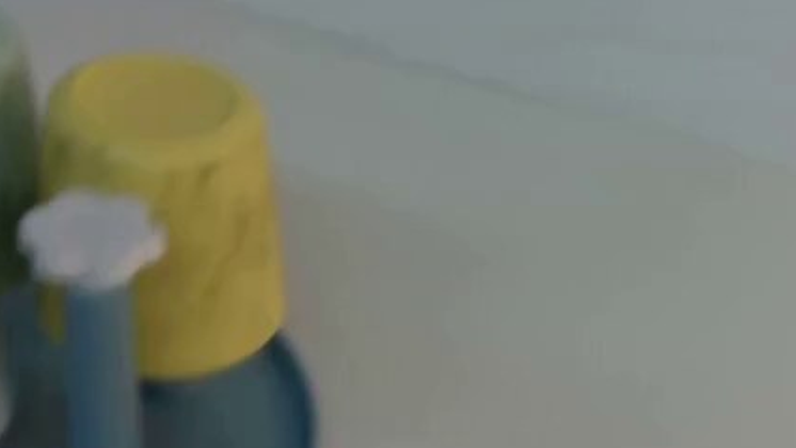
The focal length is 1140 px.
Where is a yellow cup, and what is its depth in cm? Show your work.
Pixel: (166, 130)
Opposite edges: (140, 55), (183, 377)
Size in the image = sqrt((183 - 140)**2 + (377 - 55)**2) = 325 px
True size ~ 10.2 cm
Depth = focal length * true size / size in the image = 1140 * 10.2 / 325 = 35.8 cm
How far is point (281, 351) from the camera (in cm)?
45.0
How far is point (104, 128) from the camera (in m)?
0.321
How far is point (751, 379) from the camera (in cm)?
51.7
